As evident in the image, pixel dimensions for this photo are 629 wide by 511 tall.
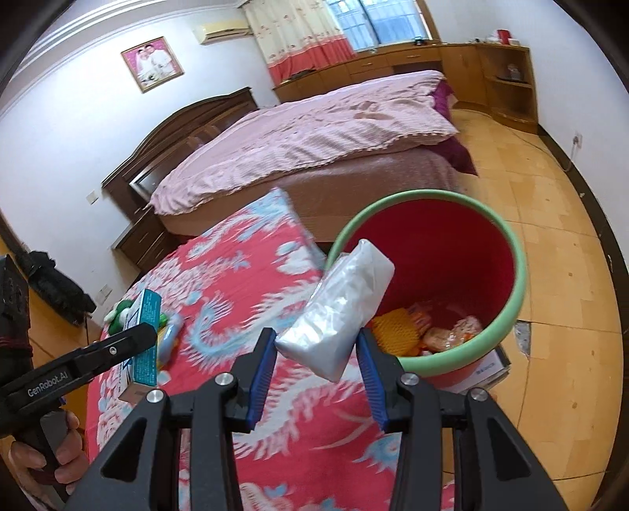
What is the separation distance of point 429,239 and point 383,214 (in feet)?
0.276

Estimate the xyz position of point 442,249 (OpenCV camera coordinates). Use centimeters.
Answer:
(19.8, -3.7, 33.9)

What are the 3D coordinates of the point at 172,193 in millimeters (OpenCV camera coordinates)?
(-995, -558, 1407)

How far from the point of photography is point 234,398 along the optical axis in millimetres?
71

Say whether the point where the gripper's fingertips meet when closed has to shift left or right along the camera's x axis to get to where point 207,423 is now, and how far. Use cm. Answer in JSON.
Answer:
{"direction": "left", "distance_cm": 3.2}

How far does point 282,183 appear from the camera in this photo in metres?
0.807

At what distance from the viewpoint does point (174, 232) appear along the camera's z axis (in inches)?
63.55

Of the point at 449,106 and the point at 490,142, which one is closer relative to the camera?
the point at 490,142

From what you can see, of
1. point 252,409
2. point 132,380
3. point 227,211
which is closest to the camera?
point 252,409

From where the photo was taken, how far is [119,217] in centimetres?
153.6

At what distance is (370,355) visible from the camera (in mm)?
92

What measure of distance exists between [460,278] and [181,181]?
1.740 metres

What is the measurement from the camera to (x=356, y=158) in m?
0.644

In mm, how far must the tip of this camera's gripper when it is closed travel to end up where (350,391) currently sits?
63

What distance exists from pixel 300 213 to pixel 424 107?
1.855 feet

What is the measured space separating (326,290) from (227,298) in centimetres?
21.3

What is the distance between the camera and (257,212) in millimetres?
422

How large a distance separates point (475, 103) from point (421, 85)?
148.5cm

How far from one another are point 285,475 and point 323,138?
0.845 m

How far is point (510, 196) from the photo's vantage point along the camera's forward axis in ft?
2.888

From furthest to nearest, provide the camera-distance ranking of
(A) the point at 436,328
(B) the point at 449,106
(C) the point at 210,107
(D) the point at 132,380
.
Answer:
(C) the point at 210,107 → (B) the point at 449,106 → (A) the point at 436,328 → (D) the point at 132,380

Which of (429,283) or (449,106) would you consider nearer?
(429,283)

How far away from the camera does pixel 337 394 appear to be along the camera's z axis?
162mm

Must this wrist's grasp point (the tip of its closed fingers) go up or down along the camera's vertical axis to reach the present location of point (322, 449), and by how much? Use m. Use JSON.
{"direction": "down", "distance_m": 0.088}

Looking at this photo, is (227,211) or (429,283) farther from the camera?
(227,211)

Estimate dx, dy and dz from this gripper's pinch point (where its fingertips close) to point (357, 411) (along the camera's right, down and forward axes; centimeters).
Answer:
(2.9, 6.1, 1.8)

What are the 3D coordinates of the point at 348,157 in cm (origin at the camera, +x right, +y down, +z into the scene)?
(9.9, -34.3, 65.3)
